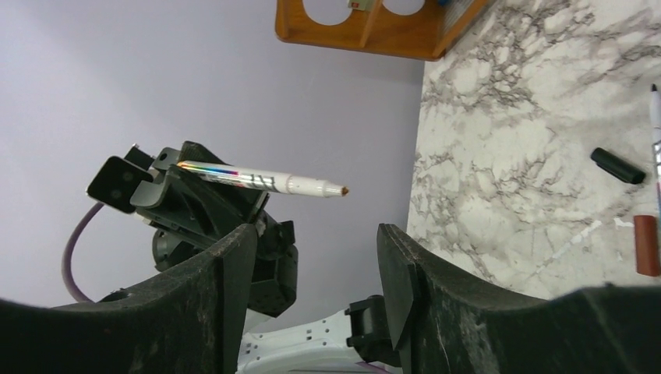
[request] How far must you still advance to be level with the white pen near column 258, row 179?
[reply] 1.4 inches
[request] What's the horizontal offset of the white pen near column 258, row 179 from the tool tip in this view?
[reply] 1.2 inches to the left
